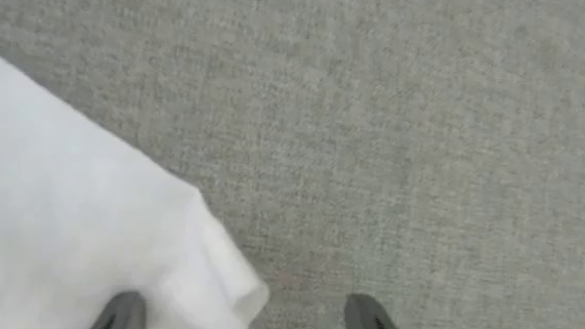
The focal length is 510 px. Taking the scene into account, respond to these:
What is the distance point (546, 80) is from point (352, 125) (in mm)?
66

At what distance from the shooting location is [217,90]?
4.24 inches

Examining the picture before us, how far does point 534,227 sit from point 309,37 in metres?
0.08

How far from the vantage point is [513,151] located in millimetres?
143

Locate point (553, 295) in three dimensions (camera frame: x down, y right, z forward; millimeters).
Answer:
(37, 74, 143)

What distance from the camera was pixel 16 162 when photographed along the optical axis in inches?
3.51

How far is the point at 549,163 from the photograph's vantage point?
148 mm

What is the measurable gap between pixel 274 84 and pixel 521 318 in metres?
0.09

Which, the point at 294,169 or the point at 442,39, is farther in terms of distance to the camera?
the point at 442,39

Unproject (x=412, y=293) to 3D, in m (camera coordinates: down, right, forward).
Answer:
(0.031, 0.029, 0.121)

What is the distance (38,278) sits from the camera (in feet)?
0.29

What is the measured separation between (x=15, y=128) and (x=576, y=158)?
145 mm

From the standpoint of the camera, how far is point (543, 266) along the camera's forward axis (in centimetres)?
14.2

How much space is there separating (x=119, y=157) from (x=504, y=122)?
0.10 meters

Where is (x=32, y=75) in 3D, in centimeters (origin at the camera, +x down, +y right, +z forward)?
(-1.6, -4.7, 9.3)

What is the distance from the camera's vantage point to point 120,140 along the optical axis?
0.10m

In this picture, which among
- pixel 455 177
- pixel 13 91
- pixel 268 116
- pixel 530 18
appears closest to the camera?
pixel 13 91

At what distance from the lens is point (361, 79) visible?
0.12 meters

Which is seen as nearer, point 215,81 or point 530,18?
point 215,81

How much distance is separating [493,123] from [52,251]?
0.367 ft

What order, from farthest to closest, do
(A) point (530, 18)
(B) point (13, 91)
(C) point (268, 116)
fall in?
(A) point (530, 18), (C) point (268, 116), (B) point (13, 91)

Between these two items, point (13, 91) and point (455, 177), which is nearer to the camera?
point (13, 91)

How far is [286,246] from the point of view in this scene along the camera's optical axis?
0.11 meters
